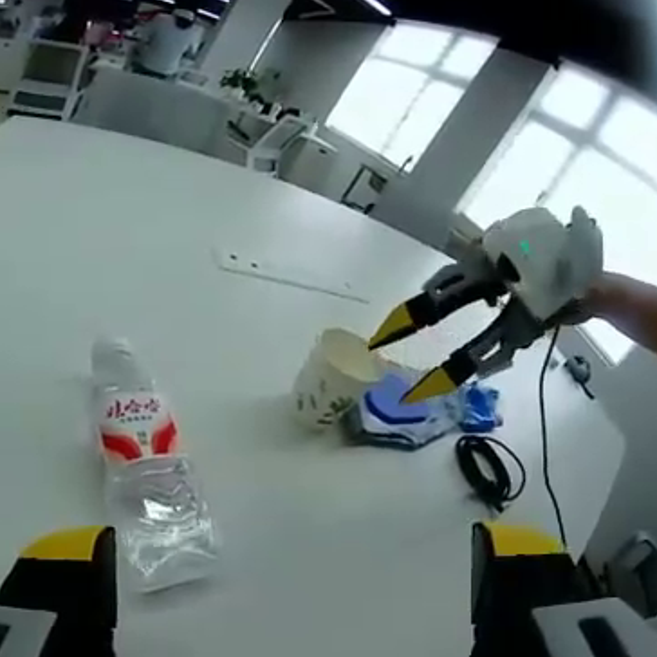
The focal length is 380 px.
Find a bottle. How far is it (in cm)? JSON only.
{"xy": [152, 493], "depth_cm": 19.2}
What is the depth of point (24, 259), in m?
0.319
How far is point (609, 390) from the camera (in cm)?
173.4
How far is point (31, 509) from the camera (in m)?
0.179
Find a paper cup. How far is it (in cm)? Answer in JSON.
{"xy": [342, 367], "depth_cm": 31.1}
